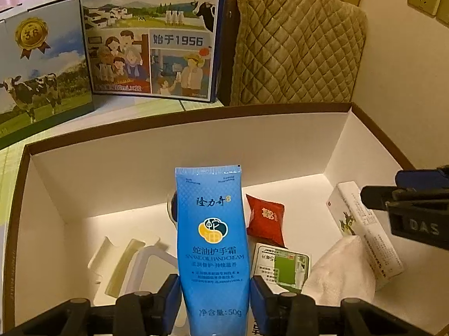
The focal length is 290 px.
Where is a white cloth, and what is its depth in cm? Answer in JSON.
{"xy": [343, 273], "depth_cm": 22.4}
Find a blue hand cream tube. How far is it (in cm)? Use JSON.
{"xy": [212, 248], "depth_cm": 16.6}
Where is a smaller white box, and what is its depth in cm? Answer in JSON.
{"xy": [354, 218], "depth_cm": 29.6}
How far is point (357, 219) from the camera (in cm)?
29.2
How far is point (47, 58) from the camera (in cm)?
31.8
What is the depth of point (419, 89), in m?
0.539
